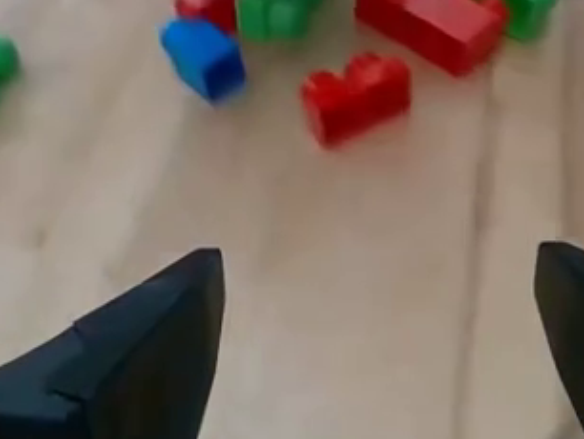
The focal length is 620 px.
Question: The blue block — how wide is it in reality? A rough figure will do.
Answer: approx. 41mm

Question: Estimate the actual length of the blue block. A rough figure will do.
Answer: approx. 61mm

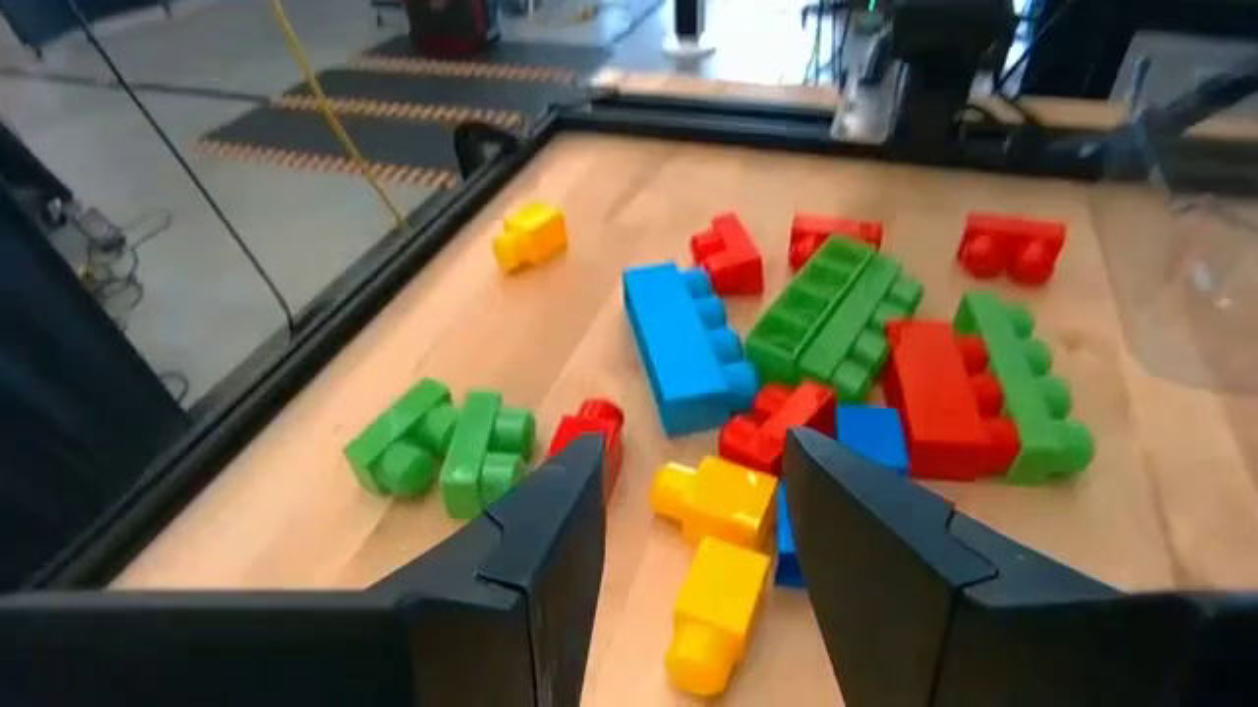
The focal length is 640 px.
Question: The small yellow block seen at (531, 242) — how wide is it in reality? A rough figure will do.
Answer: approx. 60mm

